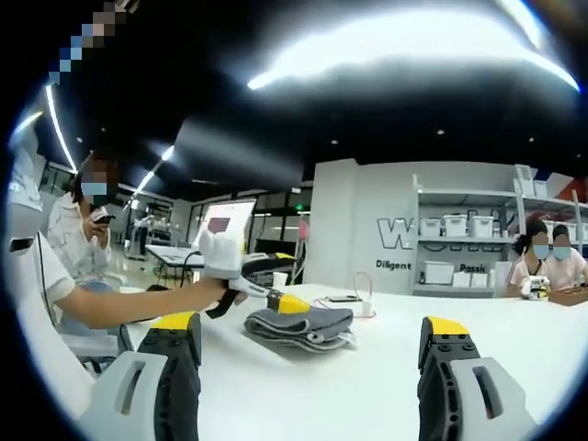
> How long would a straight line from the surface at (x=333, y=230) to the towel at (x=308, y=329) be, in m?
2.66 m
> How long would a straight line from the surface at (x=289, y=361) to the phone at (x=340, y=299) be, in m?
0.56 m
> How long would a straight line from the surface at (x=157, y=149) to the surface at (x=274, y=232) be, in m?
3.38 m
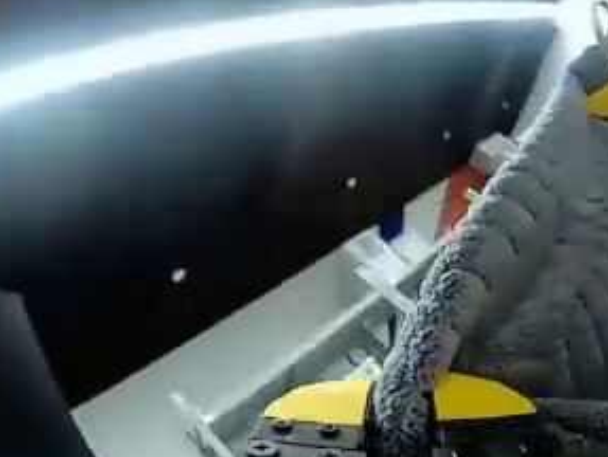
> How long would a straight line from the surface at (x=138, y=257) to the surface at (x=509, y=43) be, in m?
4.21 m
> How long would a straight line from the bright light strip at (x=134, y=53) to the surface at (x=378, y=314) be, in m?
2.45 m
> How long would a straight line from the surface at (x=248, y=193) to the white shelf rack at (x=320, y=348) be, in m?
1.07 m
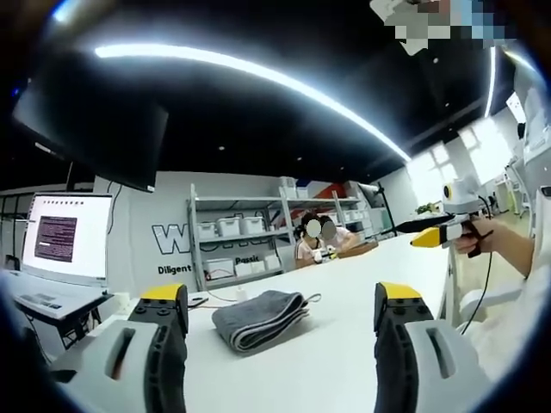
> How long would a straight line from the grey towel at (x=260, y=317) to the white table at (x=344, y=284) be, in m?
0.40 m
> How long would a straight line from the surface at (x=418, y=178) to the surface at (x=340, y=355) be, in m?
6.19 m
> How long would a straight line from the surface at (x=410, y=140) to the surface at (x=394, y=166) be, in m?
1.42 m
